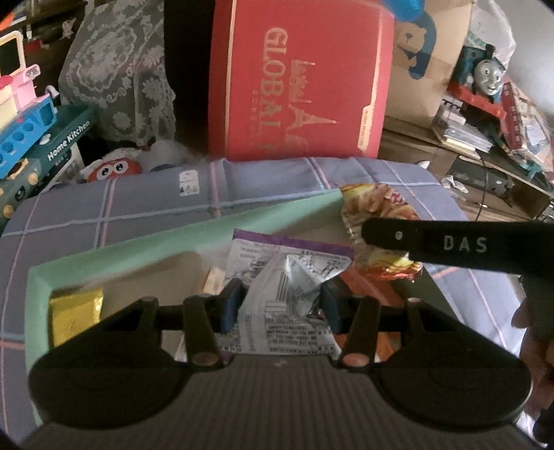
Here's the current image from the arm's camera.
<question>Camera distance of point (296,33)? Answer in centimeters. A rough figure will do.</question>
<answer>Approximately 36 cm.</answer>
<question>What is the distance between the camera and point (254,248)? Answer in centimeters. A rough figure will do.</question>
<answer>Maybe 16 cm.</answer>
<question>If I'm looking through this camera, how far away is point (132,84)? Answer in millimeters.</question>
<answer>583 mm from the camera.</answer>
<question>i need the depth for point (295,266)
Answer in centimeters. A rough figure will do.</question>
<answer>Roughly 14 cm from the viewpoint.</answer>
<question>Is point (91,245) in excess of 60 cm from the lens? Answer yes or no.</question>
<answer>No.</answer>
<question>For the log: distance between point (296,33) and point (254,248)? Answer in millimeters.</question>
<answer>I'd say 398 mm.</answer>
